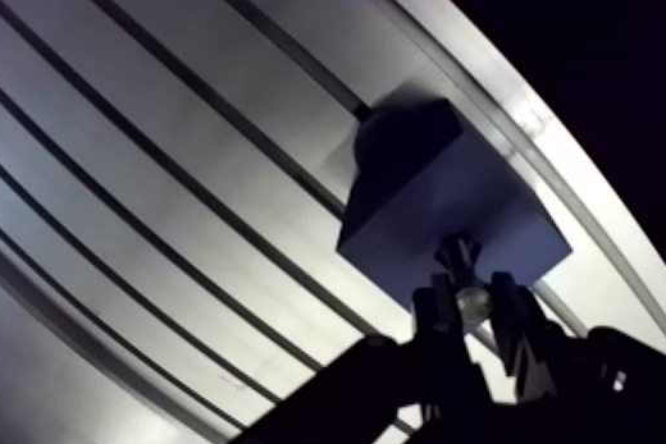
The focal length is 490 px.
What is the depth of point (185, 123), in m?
0.256
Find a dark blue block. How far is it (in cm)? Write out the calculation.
Pixel: (439, 188)
Endpoints: (372, 278), (499, 156)
Apparent size = sqrt((499 - 372)^2 + (278 - 156)^2) = 176 px
Physical size ≈ 7.5 cm
Distance from the camera = focal length * physical size / apparent size = 490 * 7.5 / 176 = 20.9 cm
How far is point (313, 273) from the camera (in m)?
0.297
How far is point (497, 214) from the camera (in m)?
0.199
